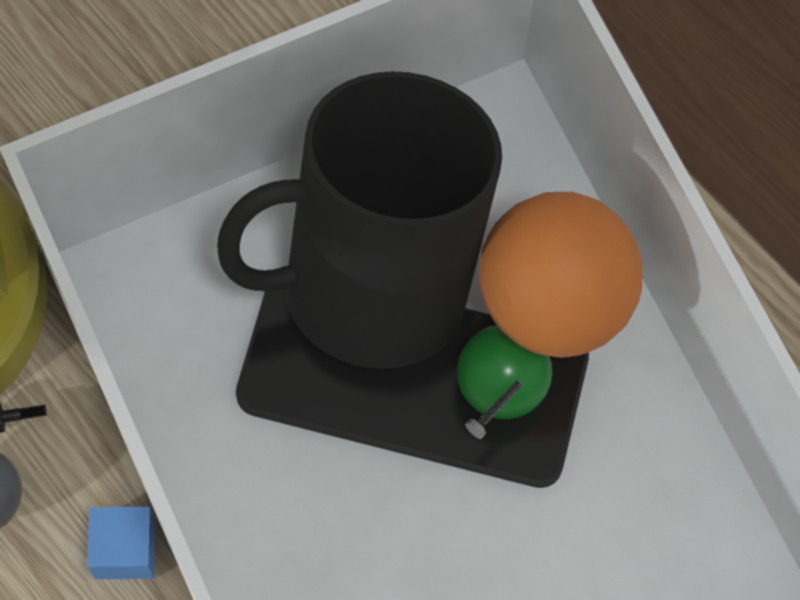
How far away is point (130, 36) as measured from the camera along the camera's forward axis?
100.3cm

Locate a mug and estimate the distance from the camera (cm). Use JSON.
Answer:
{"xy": [366, 257], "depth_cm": 85.3}

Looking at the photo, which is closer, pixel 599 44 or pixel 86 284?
pixel 599 44

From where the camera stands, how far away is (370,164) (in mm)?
926

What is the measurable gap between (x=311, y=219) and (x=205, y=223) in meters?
0.117

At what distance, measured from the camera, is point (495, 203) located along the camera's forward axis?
97.3 cm

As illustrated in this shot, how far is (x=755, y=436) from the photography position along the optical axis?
0.894m

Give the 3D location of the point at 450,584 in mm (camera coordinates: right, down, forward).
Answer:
(23, 128, 908)

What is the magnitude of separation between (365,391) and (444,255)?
0.333 ft

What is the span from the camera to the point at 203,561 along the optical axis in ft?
2.986

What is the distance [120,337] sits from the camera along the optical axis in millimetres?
946

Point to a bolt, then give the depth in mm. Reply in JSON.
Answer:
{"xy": [492, 411], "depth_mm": 883}

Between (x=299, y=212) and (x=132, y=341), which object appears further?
(x=132, y=341)

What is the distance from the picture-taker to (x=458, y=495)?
92.3 cm

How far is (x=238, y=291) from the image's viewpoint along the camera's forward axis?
3.133ft

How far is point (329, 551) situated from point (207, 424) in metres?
0.083

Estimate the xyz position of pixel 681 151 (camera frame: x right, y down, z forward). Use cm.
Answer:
(24.0, -12.7, 171.6)

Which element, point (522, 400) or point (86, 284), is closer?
point (522, 400)

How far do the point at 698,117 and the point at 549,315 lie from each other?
91.0cm
